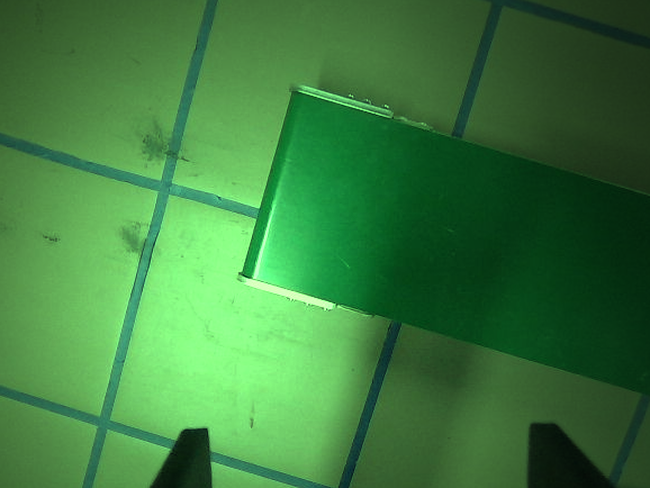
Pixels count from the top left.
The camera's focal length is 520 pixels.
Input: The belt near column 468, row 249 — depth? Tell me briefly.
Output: It's 15.8 inches away.
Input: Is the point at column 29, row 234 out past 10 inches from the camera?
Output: yes
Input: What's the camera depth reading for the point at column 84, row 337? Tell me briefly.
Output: 19.6 inches.
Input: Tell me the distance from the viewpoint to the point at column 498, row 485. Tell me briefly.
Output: 19.4 inches or so.
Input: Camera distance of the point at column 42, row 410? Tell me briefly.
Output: Approximately 20.0 inches.
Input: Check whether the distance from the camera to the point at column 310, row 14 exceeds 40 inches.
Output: no
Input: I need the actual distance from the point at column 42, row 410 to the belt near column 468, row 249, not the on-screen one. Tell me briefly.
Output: About 17.0 inches.
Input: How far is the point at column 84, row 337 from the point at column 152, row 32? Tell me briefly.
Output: I'd say 11.5 inches.
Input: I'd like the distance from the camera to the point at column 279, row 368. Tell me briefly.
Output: I'd say 19.4 inches.
